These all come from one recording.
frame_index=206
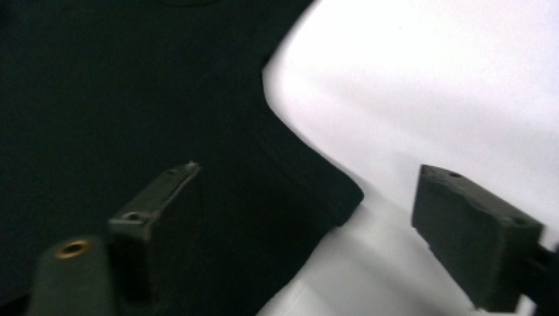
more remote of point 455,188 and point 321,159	Point 321,159
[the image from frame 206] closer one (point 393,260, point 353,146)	Point 393,260
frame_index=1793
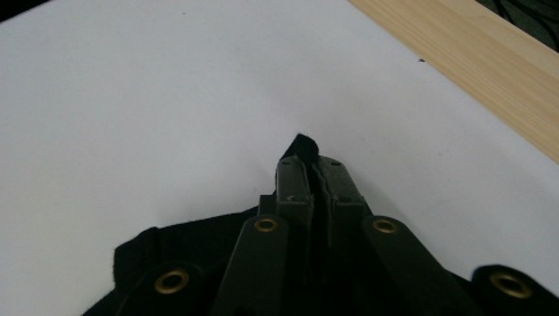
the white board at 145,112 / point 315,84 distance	100mm
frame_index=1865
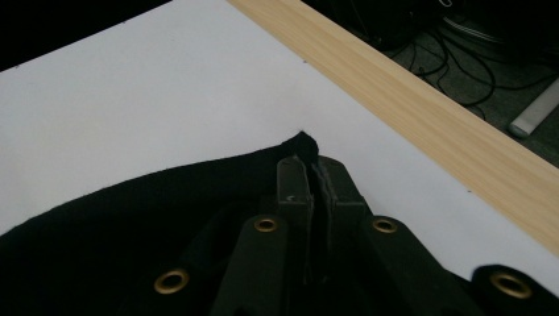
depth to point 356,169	241mm
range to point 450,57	1303mm
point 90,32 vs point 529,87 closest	Point 90,32
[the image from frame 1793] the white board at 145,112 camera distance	166mm
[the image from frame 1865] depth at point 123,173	246mm
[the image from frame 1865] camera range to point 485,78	1227mm
